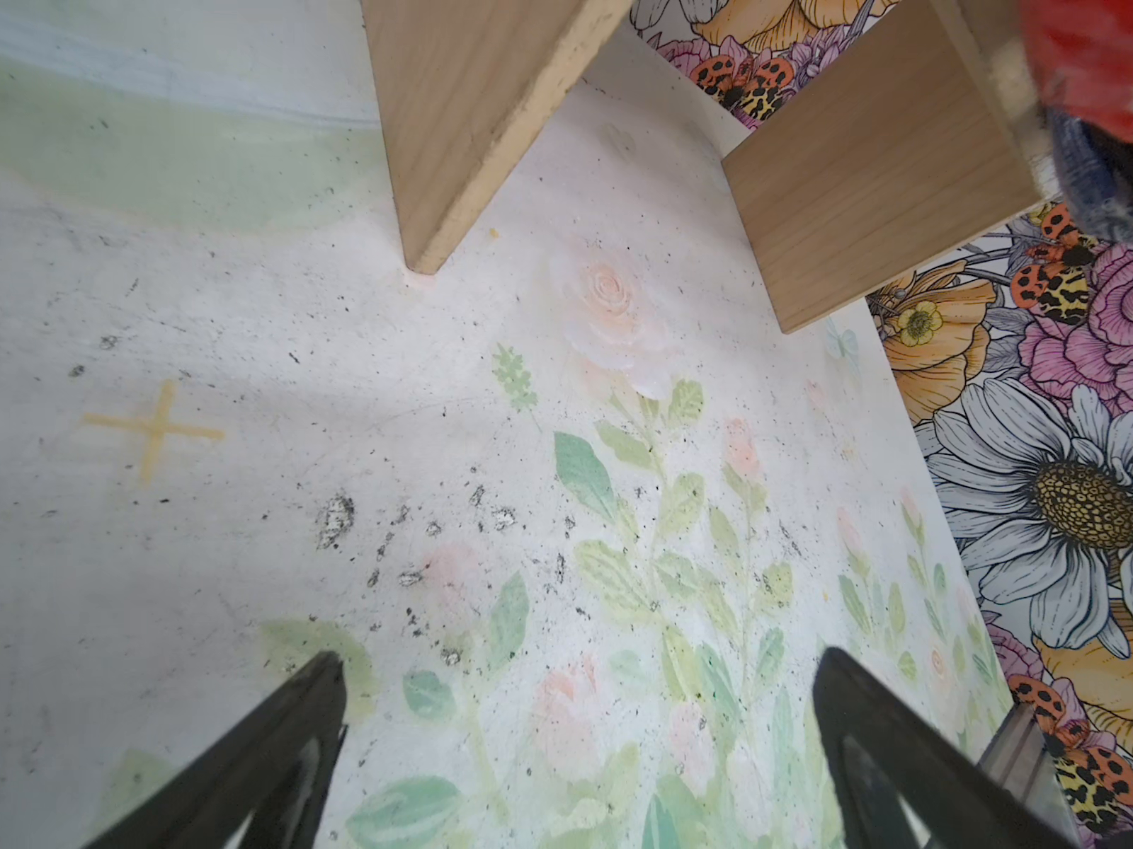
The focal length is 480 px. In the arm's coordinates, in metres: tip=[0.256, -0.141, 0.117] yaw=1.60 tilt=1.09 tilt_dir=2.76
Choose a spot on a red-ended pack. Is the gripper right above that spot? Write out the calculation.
Red-ended pack: at (1126, 60)
Spot straight below the gripper: (394, 682)
Offset right in the picture ~ 0.091 m
Offset up in the picture ~ 0.134 m
Picture right, in the arm's axes = (cos(yaw), sin(yaw)) = (cos(1.60), sin(1.60)) = (-0.029, 1.000)
Picture up, in the arm's axes = (-sin(yaw), cos(yaw)) = (-1.000, -0.029)
Move = offset right * picture right + offset up * picture up = 0.091 * (-0.029, 1.000) + 0.134 * (-1.000, -0.029) = (-0.137, 0.087) m
Target = tip + move = (0.256, -0.141) + (-0.137, 0.087) = (0.119, -0.054) m
Distance to move = sqrt((-0.137)**2 + 0.087**2) = 0.162 m
Lined up (within 0.02 m)? 0.162 >= 0.02, so no
